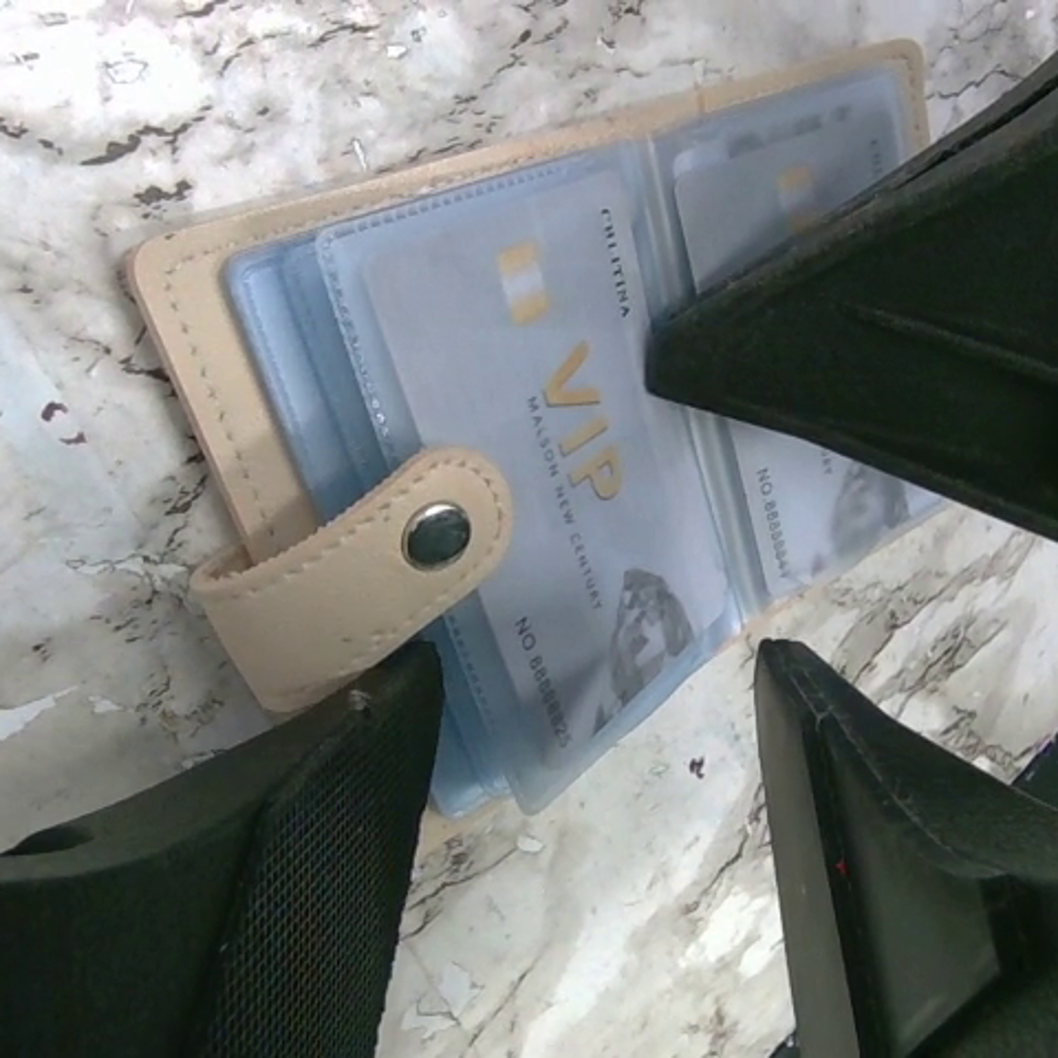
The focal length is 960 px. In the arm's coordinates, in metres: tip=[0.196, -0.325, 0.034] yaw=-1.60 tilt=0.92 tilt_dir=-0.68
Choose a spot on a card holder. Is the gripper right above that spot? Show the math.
Card holder: at (397, 320)
Going straight down, the gripper lands at: (536, 634)
Offset right in the picture ≈ -0.022 m
Offset up in the picture ≈ 0.052 m
Picture right, in the arm's axes = (cos(yaw), sin(yaw)) = (cos(-1.60), sin(-1.60)) = (-0.029, -1.000)
Picture up, in the arm's axes = (-sin(yaw), cos(yaw)) = (1.000, -0.029)
Move = offset right × picture right + offset up × picture up = -0.022 × (-0.029, -1.000) + 0.052 × (1.000, -0.029) = (0.053, 0.020) m
Target = tip + move = (0.196, -0.325) + (0.053, 0.020) = (0.249, -0.305) m
Length of the move = √(0.053² + 0.020²) = 0.057 m
Lined up (within 0.02 m)? 0.057 ≥ 0.02, so no
